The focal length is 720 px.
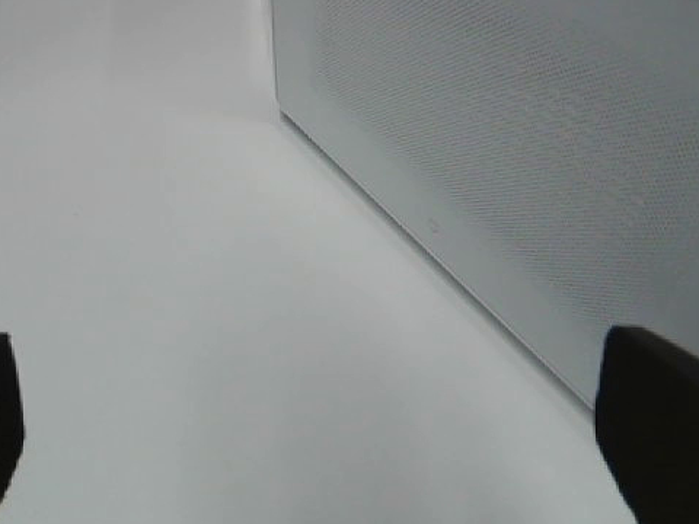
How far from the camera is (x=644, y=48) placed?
0.255m

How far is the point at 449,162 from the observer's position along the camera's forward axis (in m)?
0.383

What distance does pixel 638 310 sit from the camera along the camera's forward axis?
0.324 metres

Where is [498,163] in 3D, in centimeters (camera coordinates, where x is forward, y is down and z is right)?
(35.1, -4.8, 7.2)

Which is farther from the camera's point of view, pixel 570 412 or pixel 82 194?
pixel 82 194

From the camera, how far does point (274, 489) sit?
14.34 inches

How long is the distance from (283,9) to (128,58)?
0.603 ft

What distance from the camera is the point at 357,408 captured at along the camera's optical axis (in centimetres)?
39.1

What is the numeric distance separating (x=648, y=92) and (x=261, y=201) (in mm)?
273

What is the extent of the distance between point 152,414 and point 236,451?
51mm

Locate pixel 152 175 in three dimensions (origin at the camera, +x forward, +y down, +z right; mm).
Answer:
(492, -60, -137)

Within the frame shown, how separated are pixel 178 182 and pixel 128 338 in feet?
0.404

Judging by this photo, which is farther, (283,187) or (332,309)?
(283,187)

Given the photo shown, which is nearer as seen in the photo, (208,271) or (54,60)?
(208,271)

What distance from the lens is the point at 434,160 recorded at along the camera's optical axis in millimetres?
394

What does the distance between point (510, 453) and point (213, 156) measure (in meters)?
0.275

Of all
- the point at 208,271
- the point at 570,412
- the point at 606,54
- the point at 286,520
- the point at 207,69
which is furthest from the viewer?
the point at 207,69

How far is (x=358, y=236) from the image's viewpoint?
46.1 centimetres

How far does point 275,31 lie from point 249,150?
0.087 m

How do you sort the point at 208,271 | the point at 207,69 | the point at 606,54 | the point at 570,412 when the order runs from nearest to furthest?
the point at 606,54, the point at 570,412, the point at 208,271, the point at 207,69

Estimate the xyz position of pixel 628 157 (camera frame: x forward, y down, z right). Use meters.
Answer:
(0.286, -0.041, 0.109)

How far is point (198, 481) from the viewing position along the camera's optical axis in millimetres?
366

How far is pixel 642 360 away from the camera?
0.366 feet
